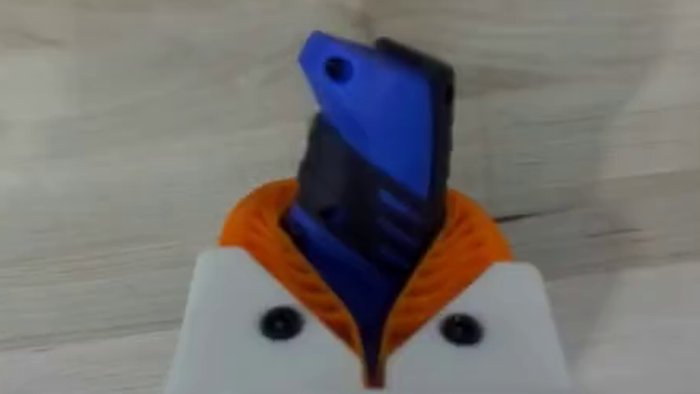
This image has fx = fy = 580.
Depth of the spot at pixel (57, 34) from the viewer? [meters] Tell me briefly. In camera coordinates, the spot at pixel (57, 34) has a depth of 0.235 m.
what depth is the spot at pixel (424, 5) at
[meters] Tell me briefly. The spot at pixel (424, 5) sits 0.227 m from the camera.
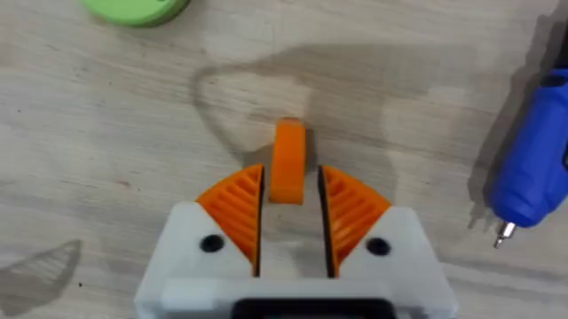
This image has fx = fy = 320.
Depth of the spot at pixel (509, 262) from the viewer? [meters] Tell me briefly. In camera coordinates, the spot at pixel (509, 262) has a depth of 0.290 m.
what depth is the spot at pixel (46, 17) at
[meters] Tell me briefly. The spot at pixel (46, 17) sits 0.242 m from the camera.
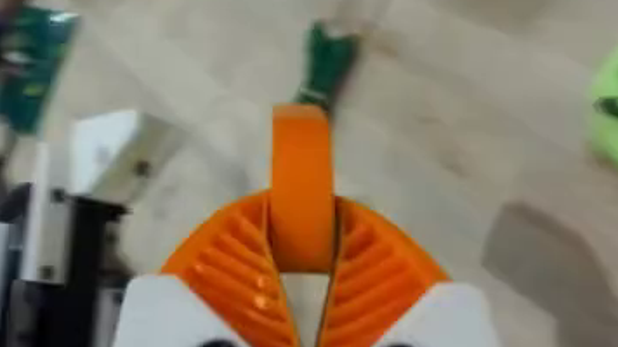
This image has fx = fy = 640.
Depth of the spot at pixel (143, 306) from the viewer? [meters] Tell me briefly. In camera coordinates, the spot at pixel (143, 306) has a depth of 0.153 m.
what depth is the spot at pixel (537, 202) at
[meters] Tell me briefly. The spot at pixel (537, 202) sits 0.364 m from the camera.
